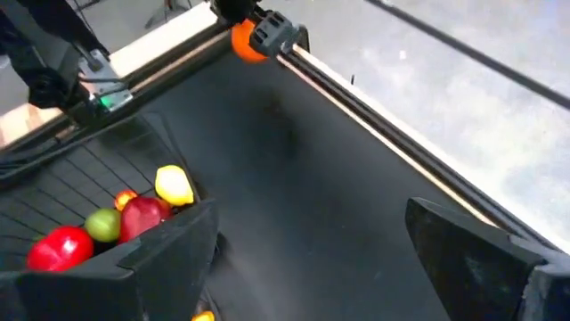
Depth to the red pepper at (x=62, y=250), please. I need it in centimeters. Digits only. 38.2
Ignoring left-right and up-down, how far ahead of the fingers along the gripper's axis is the red apple at (x=145, y=210)? I need it in centimeters. Digits only. 24.6
Relative to the gripper's current aim, how far over and up or down is the red pepper at (x=62, y=250)? I need it in centimeters. Digits only. Count right and up as positive. [-31.4, -18.9]
Aligning with the red apple at (x=145, y=210). Lateral correction? Vertical correction? I need it in centimeters. Digits only. Use signs: + is right and up. [-20.7, -14.5]
